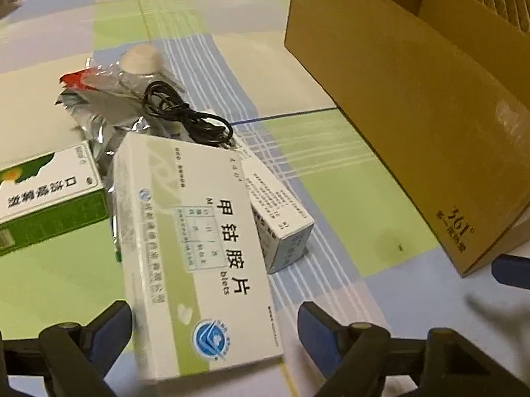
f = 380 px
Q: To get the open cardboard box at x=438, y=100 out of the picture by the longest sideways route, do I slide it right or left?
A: left
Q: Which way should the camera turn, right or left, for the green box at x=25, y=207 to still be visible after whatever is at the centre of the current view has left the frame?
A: left
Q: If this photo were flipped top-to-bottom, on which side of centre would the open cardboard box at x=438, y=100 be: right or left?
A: right
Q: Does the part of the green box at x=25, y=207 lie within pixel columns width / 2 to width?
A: no
